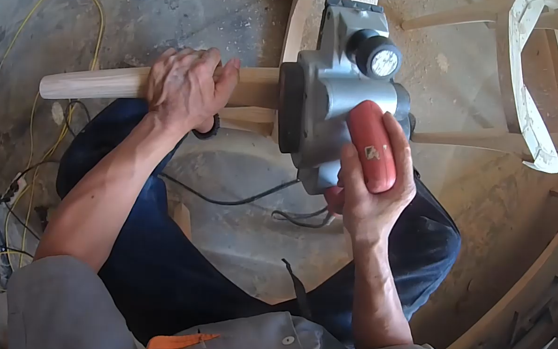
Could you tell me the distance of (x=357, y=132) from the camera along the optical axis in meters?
0.29

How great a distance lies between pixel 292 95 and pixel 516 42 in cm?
50.6

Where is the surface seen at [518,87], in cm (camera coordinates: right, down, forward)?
(48.5, -18.3, 42.4)

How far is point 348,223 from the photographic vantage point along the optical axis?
0.30 meters

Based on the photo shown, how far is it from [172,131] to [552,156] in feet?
2.73

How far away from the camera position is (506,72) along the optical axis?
424 mm

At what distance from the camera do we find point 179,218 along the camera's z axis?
78.1 centimetres

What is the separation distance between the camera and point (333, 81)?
0.30 metres

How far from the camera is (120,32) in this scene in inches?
27.48

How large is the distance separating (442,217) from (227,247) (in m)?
0.64

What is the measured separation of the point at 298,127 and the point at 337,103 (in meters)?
0.07

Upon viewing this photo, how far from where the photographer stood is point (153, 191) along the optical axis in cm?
37.3

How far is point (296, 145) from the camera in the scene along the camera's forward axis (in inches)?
14.22

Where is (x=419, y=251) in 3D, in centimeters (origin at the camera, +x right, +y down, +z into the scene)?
(25.7, 14.7, 48.0)

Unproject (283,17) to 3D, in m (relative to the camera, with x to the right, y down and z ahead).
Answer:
(0.000, -0.462, 0.765)

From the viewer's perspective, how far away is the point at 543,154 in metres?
0.48

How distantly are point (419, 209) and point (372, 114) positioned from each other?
34.8 cm
